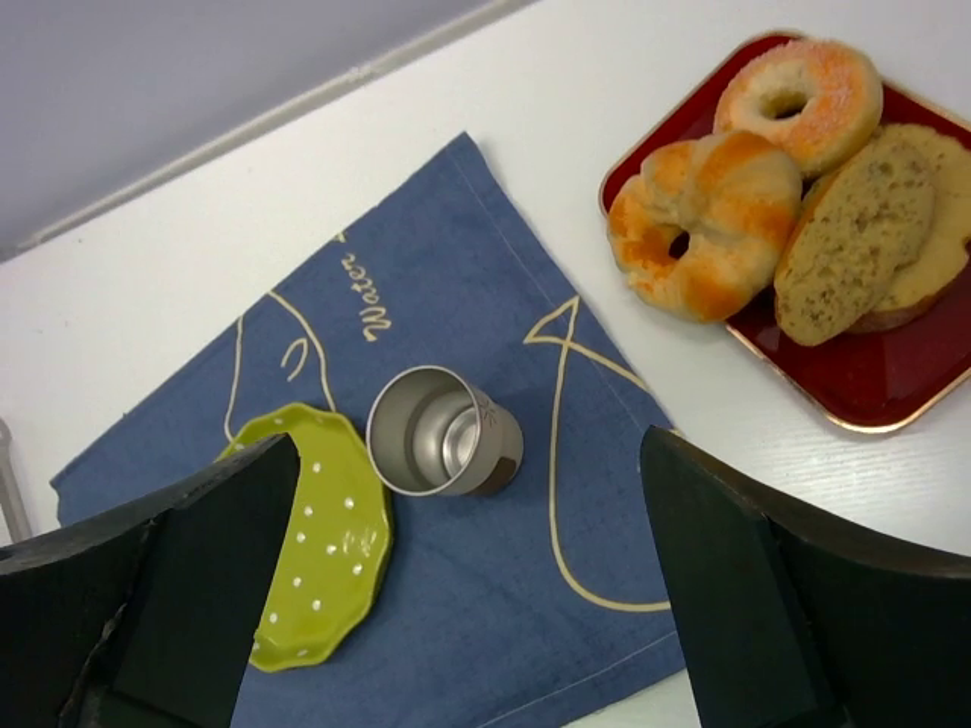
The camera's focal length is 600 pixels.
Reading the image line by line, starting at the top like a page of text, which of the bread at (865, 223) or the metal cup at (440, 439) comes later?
The metal cup.

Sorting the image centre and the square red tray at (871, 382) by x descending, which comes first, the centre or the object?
The object.

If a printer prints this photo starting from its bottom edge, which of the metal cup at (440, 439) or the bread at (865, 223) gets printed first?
The metal cup.

